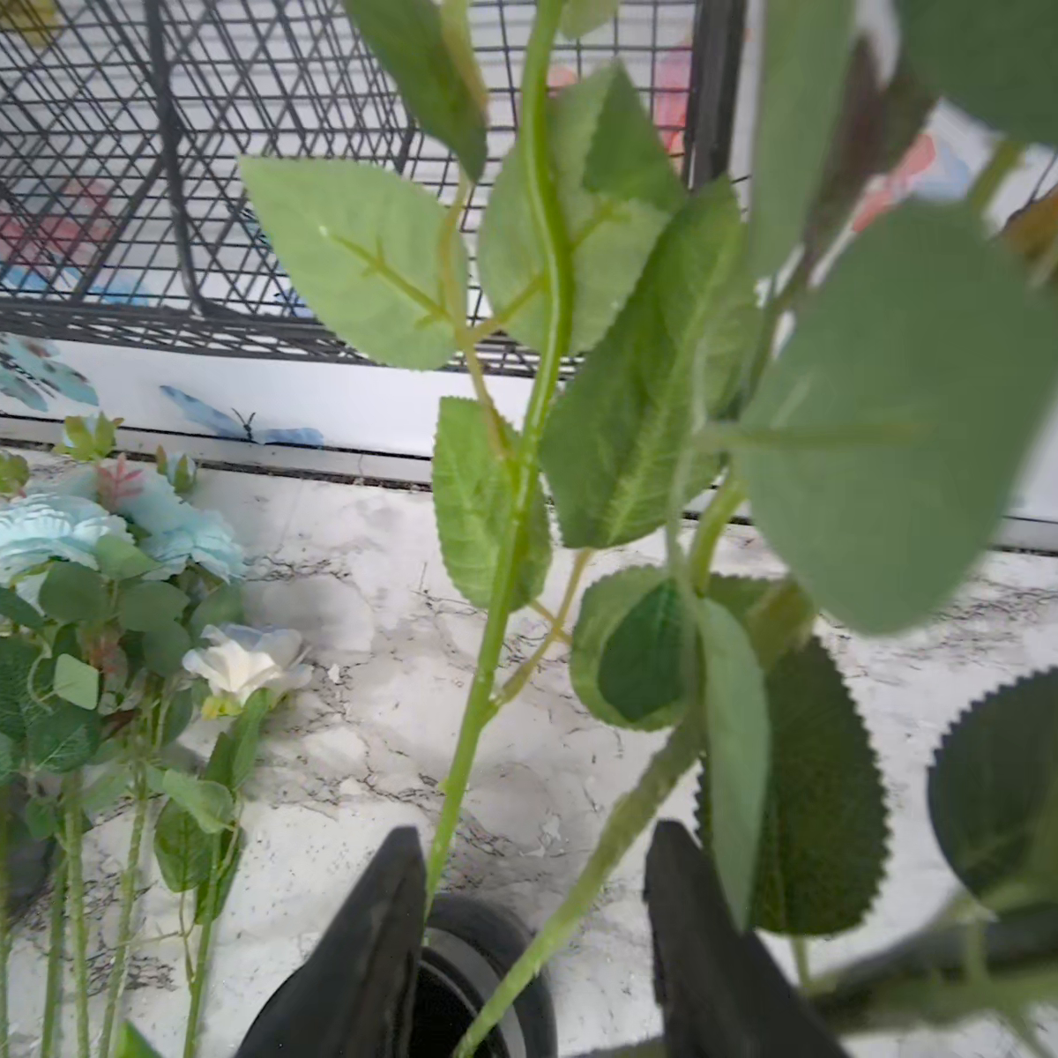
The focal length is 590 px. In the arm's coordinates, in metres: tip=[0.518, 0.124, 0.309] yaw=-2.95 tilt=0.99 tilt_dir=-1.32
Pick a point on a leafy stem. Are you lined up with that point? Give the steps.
Leafy stem: at (536, 130)
Where the gripper would land if it went straight down: (566, 886)
Offset right in the image ≈ 0.006 m, after correcting for the viewing angle (in raw pixels, the point is left of the landing spot)
Offset up in the image ≈ 0.089 m
Image right, in the arm's axes = (cos(yaw), sin(yaw)) = (cos(-2.95), sin(-2.95)) = (-0.982, -0.190)
Image up, in the arm's axes = (-sin(yaw), cos(yaw)) = (0.190, -0.982)
Move = offset right · image right + offset up · image up = 0.006 · (-0.982, -0.190) + 0.089 · (0.190, -0.982) = (0.011, -0.089) m
New position = tip + move = (0.518, 0.124) + (0.011, -0.089) = (0.529, 0.035) m
Length of the move = √(0.011² + (-0.089)²) = 0.090 m
Lined up (within 0.02 m)? 0.090 ≥ 0.02, so no
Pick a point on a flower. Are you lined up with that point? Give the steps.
Flower: at (254, 659)
Where the gripper would land if it went straight down: (566, 886)
Offset right in the image ≈ -0.192 m
Offset up in the image ≈ 0.116 m
Image right, in the arm's axes = (cos(yaw), sin(yaw)) = (cos(-2.95), sin(-2.95)) = (-0.982, -0.190)
Image up, in the arm's axes = (-sin(yaw), cos(yaw)) = (0.190, -0.982)
Move = offset right · image right + offset up · image up = -0.192 · (-0.982, -0.190) + 0.116 · (0.190, -0.982) = (0.211, -0.077) m
New position = tip + move = (0.518, 0.124) + (0.211, -0.077) = (0.729, 0.047) m
Length of the move = √(0.211² + (-0.077)²) = 0.225 m
Lined up (within 0.02 m)? 0.225 ≥ 0.02, so no
